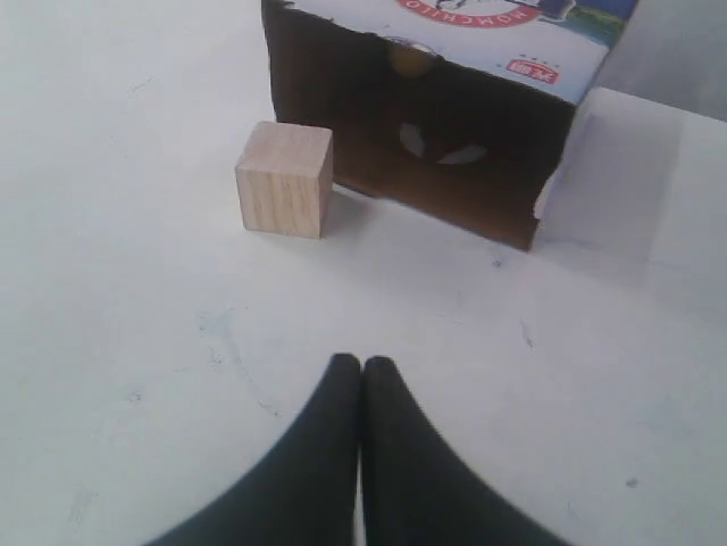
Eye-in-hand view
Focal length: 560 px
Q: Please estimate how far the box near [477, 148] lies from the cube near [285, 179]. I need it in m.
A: 0.200
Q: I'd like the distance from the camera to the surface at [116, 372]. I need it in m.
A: 0.346
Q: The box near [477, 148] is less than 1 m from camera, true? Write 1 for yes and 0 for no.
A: 1
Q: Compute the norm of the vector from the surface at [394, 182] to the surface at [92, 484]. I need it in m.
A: 0.301
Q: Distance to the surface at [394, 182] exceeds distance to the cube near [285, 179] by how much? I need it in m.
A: 0.081
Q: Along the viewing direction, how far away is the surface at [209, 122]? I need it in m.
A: 0.528
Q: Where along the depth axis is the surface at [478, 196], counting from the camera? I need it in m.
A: 0.461
